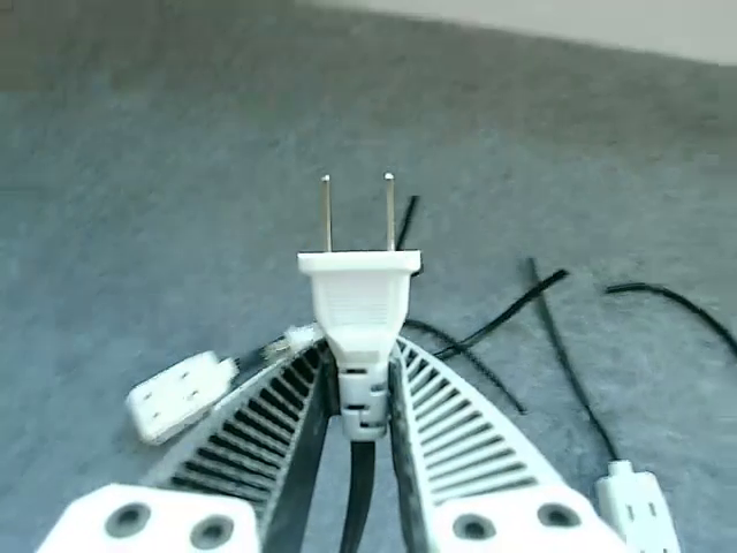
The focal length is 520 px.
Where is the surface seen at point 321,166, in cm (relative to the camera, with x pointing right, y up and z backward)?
(-3.5, 8.2, -38.7)

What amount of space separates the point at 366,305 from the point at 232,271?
0.830ft

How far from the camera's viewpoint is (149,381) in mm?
303

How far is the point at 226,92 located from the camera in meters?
0.410

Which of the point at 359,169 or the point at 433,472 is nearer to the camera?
the point at 433,472

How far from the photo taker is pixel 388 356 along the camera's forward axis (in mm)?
120

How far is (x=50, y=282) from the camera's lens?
0.343m

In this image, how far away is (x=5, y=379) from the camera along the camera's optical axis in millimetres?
316

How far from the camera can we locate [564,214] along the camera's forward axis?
0.378 meters

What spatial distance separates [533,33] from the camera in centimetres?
43.8

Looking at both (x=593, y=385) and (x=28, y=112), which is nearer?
(x=593, y=385)

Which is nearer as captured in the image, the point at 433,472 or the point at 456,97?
the point at 433,472

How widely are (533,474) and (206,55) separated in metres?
0.430

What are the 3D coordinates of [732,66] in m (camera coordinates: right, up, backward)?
(0.301, 0.174, -0.427)

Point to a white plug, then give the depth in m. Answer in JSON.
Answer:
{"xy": [359, 294], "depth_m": 0.115}

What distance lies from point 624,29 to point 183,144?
355 mm

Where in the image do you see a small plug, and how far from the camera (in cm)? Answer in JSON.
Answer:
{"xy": [289, 341], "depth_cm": 33.1}

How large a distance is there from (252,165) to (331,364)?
292 mm

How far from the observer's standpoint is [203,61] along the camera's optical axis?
0.422 meters
